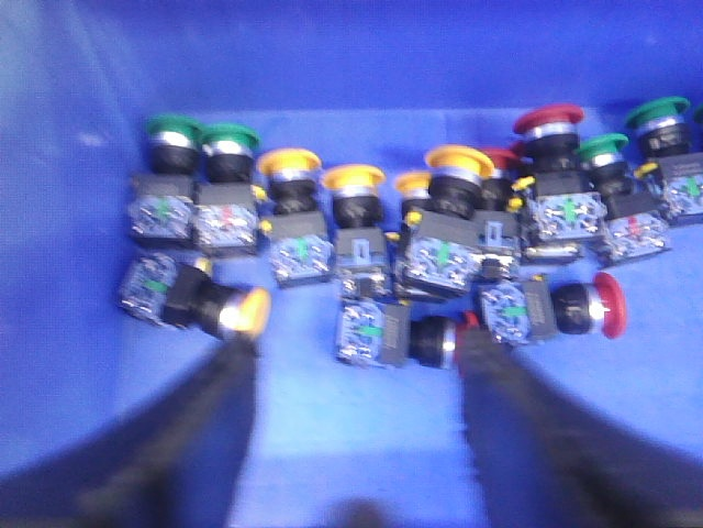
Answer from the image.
<question>If I'm looking through this camera, how far away is the point at (x=330, y=125)?
A: 107.2 cm
B: 36.2 cm
C: 62.3 cm</question>
<answer>B</answer>
<question>From where this photo was taken, how far away is the point at (x=453, y=283)?
A: 28.1 cm
B: 18.1 cm
C: 43.6 cm
D: 11.6 cm</question>
<answer>A</answer>
<question>Give me the range from the camera to the point at (x=145, y=139).
A: 32.9 cm
B: 15.5 cm
C: 3.5 cm
D: 7.3 cm</question>
<answer>A</answer>
<question>Give me the depth of the point at (x=580, y=314).
A: 30.0 cm
B: 49.2 cm
C: 18.2 cm</question>
<answer>A</answer>
<question>Work out which of the point at (x=583, y=307) and the point at (x=359, y=141) is closer to the camera.
A: the point at (x=359, y=141)
B: the point at (x=583, y=307)</question>
<answer>B</answer>
<question>please estimate depth for the point at (x=393, y=130)
A: 72.7 cm
B: 145.7 cm
C: 36.3 cm
D: 292.1 cm</question>
<answer>C</answer>
<question>The point at (x=393, y=130) and the point at (x=145, y=139): distance?
A: 5.4 cm
B: 27.0 cm
C: 15.8 cm
D: 9.2 cm</question>
<answer>C</answer>
<question>how far apart the point at (x=359, y=141) and the point at (x=453, y=283)
A: 6.0 cm
B: 12.7 cm</question>
<answer>B</answer>
